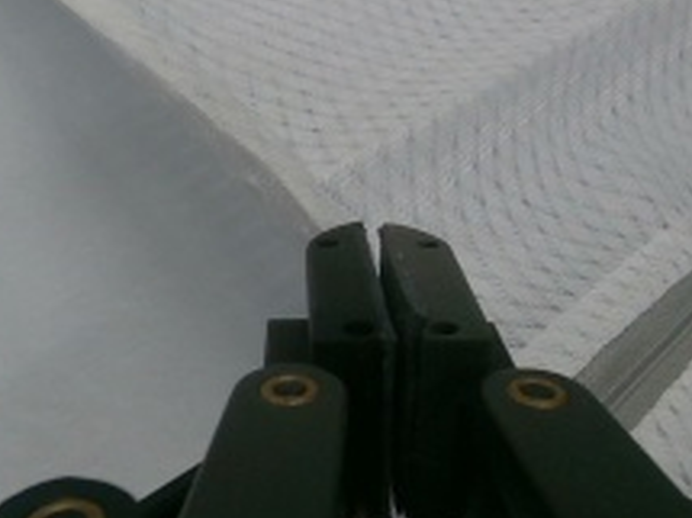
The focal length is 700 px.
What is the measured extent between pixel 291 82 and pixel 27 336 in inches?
3.64

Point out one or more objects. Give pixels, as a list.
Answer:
- mesh bag [609, 94]

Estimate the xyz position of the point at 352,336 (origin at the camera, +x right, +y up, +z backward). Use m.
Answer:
(0.001, -0.009, -0.084)

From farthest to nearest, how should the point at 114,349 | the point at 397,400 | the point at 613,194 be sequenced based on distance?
the point at 613,194 → the point at 114,349 → the point at 397,400

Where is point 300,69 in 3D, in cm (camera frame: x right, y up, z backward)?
(-1.2, 5.0, -18.9)

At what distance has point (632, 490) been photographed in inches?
2.44

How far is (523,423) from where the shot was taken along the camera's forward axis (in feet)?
0.236

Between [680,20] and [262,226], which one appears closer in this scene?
[262,226]

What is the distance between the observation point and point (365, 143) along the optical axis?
0.177 meters

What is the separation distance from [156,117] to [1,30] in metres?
0.050

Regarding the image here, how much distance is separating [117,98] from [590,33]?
0.444 ft

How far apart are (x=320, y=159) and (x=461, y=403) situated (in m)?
0.100

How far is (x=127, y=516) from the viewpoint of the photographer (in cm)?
6.1

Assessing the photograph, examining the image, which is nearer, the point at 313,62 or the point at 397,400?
the point at 397,400

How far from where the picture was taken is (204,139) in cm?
16.8

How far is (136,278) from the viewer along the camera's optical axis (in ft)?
0.496

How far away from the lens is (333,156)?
173 millimetres

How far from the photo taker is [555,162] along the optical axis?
18.4 centimetres
